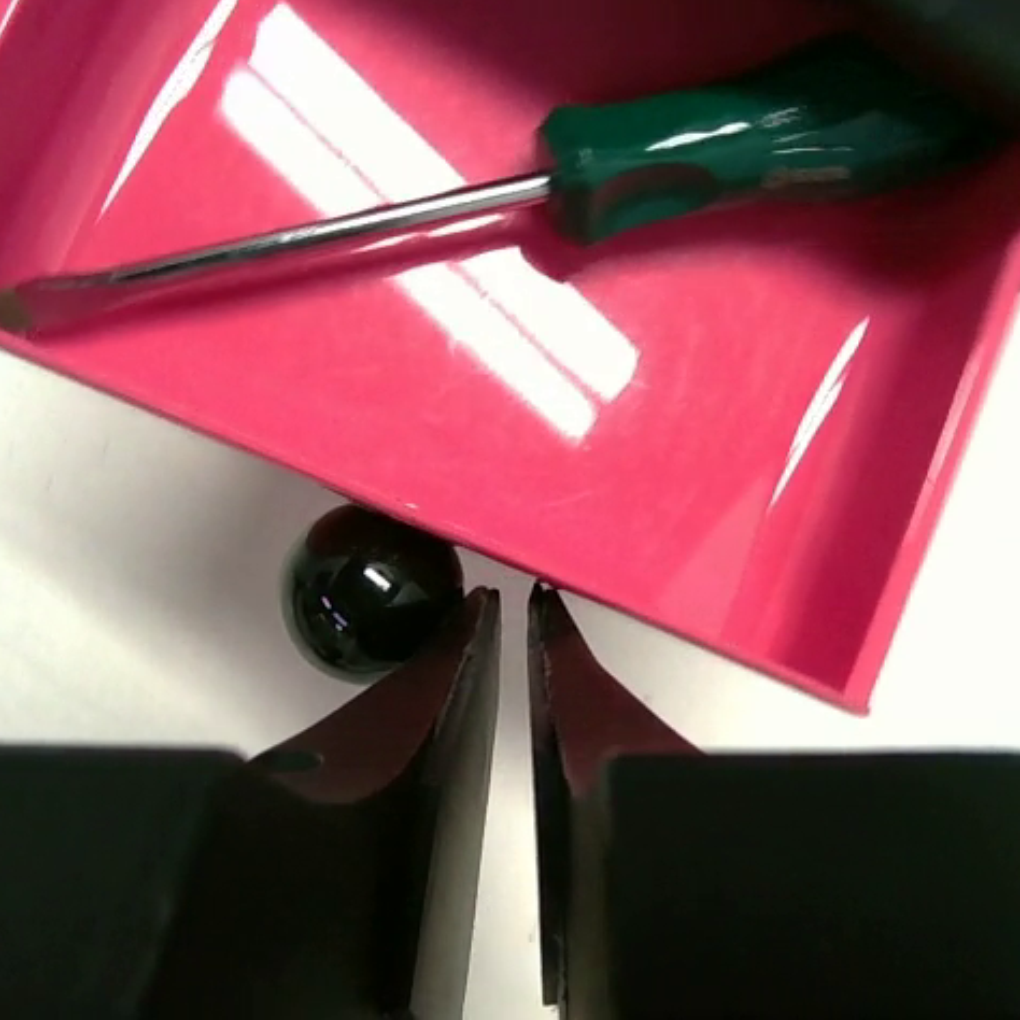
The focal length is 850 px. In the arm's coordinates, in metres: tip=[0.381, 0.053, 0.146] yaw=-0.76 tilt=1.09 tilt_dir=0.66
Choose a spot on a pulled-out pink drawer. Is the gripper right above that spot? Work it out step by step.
Pulled-out pink drawer: pixel (575, 390)
Spot straight below the gripper: (420, 639)
Error right in the image: about 0.007 m
Error up in the image: about 0.036 m
Image right, in the arm's axes = (cos(yaw), sin(yaw)) = (cos(-0.76), sin(-0.76)) = (0.725, -0.689)
Image up, in the arm's axes = (-sin(yaw), cos(yaw)) = (0.689, 0.725)
Move = error right * image right + error up * image up = 0.007 * (0.725, -0.689) + 0.036 * (0.689, 0.725) = (0.030, 0.021) m
New position = tip + move = (0.381, 0.053) + (0.030, 0.021) = (0.411, 0.074) m
Distance to move = sqrt(0.030^2 + 0.021^2) = 0.037 m
Lined up (within 0.02 m)? 0.037 >= 0.02, so no
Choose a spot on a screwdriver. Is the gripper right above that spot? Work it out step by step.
Screwdriver: pixel (614, 164)
Spot straight below the gripper: (420, 639)
Error right in the image: about 0.006 m
Error up in the image: about 0.065 m
Image right, in the arm's axes = (cos(yaw), sin(yaw)) = (cos(-0.76), sin(-0.76)) = (0.725, -0.689)
Image up, in the arm's axes = (-sin(yaw), cos(yaw)) = (0.689, 0.725)
Move = error right * image right + error up * image up = 0.006 * (0.725, -0.689) + 0.065 * (0.689, 0.725) = (0.049, 0.043) m
New position = tip + move = (0.381, 0.053) + (0.049, 0.043) = (0.430, 0.096) m
Distance to move = sqrt(0.049^2 + 0.043^2) = 0.065 m
Lined up (within 0.02 m)? 0.065 >= 0.02, so no
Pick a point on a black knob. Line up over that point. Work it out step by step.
Black knob: pixel (373, 584)
Spot straight below the gripper: (420, 639)
Error right in the image: about -0.025 m
Error up in the image: about 0.002 m
Image right, in the arm's axes = (cos(yaw), sin(yaw)) = (cos(-0.76), sin(-0.76)) = (0.725, -0.689)
Image up, in the arm's axes = (-sin(yaw), cos(yaw)) = (0.689, 0.725)
Move = error right * image right + error up * image up = -0.025 * (0.725, -0.689) + 0.002 * (0.689, 0.725) = (-0.017, 0.019) m
New position = tip + move = (0.381, 0.053) + (-0.017, 0.019) = (0.364, 0.072) m
Distance to move = sqrt((-0.017)^2 + 0.019^2) = 0.025 m
Already lined up (within 0.02 m)? 0.025 >= 0.02, so no
